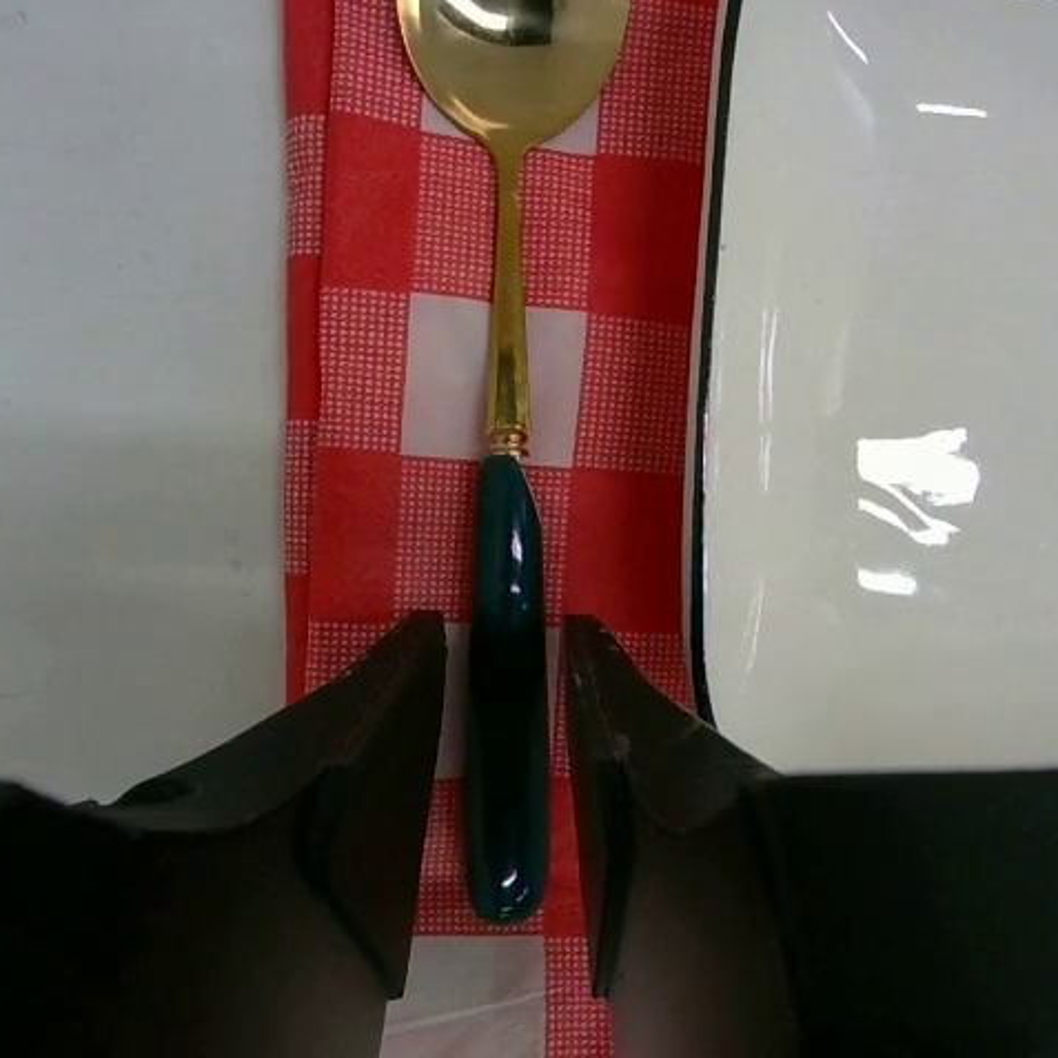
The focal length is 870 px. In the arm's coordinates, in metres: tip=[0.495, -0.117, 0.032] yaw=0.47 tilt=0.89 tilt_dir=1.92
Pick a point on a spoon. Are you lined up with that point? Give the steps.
Spoon: pixel (511, 65)
Where the gripper would land if it went straight down: (514, 632)
Offset right in the image ~ 0.000 m
Offset up in the image ~ 0.097 m
Image right, in the arm's axes = (cos(yaw), sin(yaw)) = (cos(0.47), sin(0.47)) = (0.892, 0.453)
Image up, in the arm's axes = (-sin(yaw), cos(yaw)) = (-0.453, 0.892)
Move = offset right * image right + offset up * image up = 0.000 * (0.892, 0.453) + 0.097 * (-0.453, 0.892) = (-0.044, 0.087) m
New position = tip + move = (0.495, -0.117) + (-0.044, 0.087) = (0.451, -0.030) m
Distance to move = sqrt((-0.044)**2 + 0.087**2) = 0.097 m
Lined up (within 0.02 m)? 0.097 >= 0.02, so no
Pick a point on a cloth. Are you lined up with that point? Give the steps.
Cloth: pixel (393, 194)
Where the gripper would land if it went straight down: (514, 632)
Offset right in the image ~ -0.020 m
Offset up in the image ~ 0.075 m
Image right, in the arm's axes = (cos(yaw), sin(yaw)) = (cos(0.47), sin(0.47)) = (0.892, 0.453)
Image up, in the arm's axes = (-sin(yaw), cos(yaw)) = (-0.453, 0.892)
Move = offset right * image right + offset up * image up = -0.020 * (0.892, 0.453) + 0.075 * (-0.453, 0.892) = (-0.052, 0.058) m
New position = tip + move = (0.495, -0.117) + (-0.052, 0.058) = (0.443, -0.059) m
Distance to move = sqrt((-0.052)**2 + 0.058**2) = 0.078 m
Lined up (within 0.02 m)? 0.078 >= 0.02, so no
